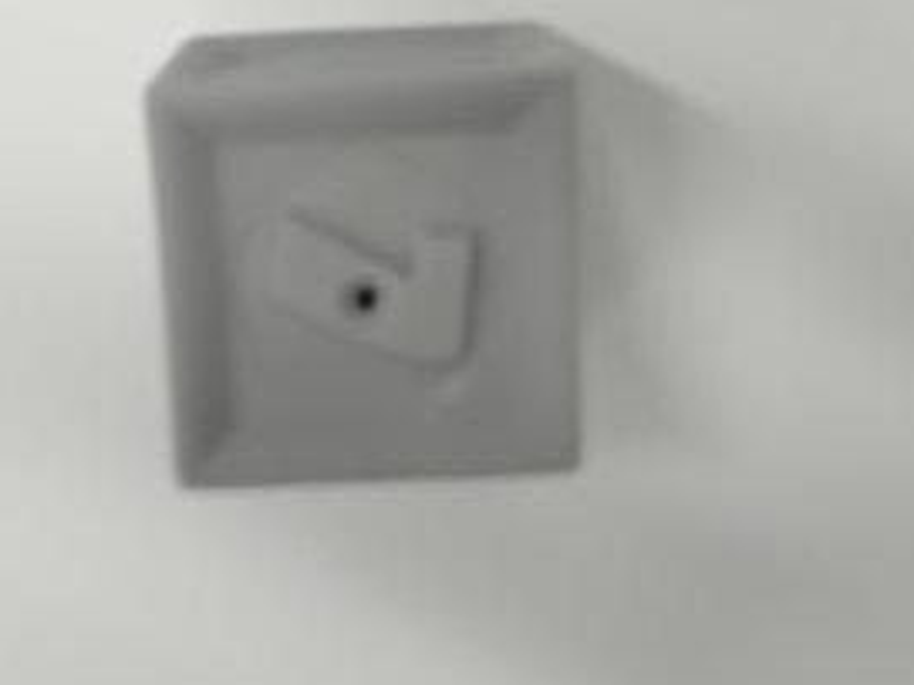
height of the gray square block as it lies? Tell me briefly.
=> Its top is 56 millimetres up.
